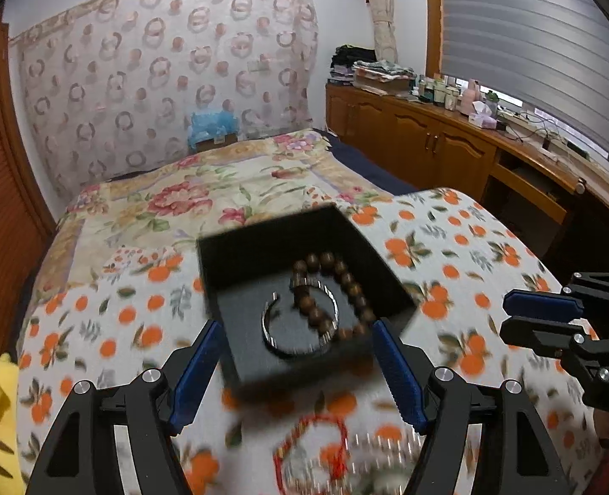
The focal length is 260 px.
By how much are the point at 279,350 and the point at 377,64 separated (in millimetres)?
1872

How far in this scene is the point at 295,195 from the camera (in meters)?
0.898

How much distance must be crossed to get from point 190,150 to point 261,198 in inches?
50.63

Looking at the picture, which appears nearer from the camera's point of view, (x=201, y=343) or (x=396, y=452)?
(x=201, y=343)

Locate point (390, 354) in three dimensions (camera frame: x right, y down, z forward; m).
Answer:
(0.034, 0.041, 0.091)

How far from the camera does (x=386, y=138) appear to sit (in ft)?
5.136

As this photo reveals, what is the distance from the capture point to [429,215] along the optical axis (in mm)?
327

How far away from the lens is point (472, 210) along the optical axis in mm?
342

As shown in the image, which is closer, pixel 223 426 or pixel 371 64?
pixel 223 426

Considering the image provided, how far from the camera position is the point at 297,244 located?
243mm

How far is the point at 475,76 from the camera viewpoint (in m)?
1.164

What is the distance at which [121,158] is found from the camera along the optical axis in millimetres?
1512

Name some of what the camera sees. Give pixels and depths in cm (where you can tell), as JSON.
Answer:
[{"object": "black open box", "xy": [256, 243], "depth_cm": 22.6}, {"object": "floral bed", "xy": [197, 197], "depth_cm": 92.1}, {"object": "red string bracelet", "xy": [311, 455]}, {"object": "orange-print cloth", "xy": [468, 239], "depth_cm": 29.2}, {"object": "brown wooden bead bracelet", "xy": [343, 284]}, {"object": "wooden cabinet", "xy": [417, 138], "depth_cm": 133.4}]

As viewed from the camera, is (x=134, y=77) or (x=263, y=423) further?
(x=134, y=77)

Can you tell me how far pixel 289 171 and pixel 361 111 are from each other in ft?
3.500

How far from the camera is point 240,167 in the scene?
1105mm

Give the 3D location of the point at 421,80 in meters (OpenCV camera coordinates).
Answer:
(0.841, -1.203, 1.451)

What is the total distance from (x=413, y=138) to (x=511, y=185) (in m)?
0.663
